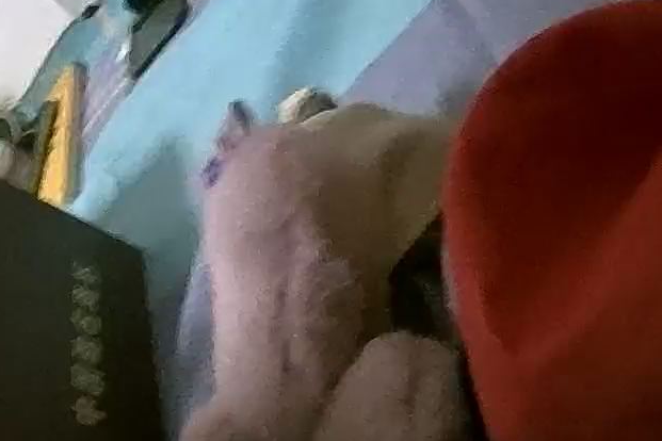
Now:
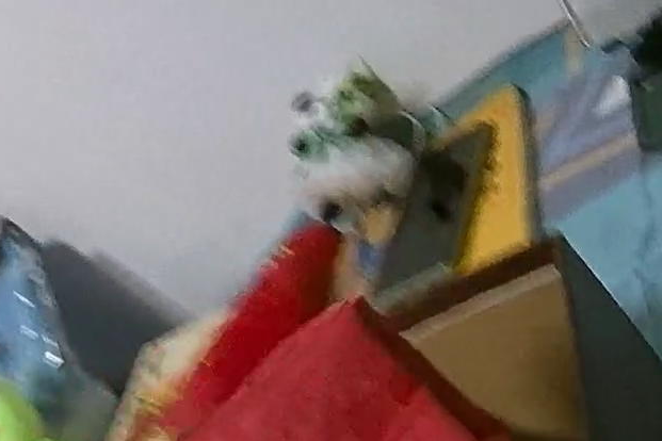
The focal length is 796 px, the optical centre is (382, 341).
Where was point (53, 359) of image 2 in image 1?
out of view
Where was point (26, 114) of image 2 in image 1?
out of view
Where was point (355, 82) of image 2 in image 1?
out of view
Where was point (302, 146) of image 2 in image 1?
out of view
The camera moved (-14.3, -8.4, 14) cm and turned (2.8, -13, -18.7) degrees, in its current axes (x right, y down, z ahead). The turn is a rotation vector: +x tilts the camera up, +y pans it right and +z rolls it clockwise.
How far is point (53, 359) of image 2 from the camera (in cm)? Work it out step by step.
In image 1: out of view, so can't triangulate
Depth: about 71.7 cm
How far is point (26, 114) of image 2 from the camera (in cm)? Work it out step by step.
In image 1: out of view, so can't triangulate
Depth: about 68.6 cm
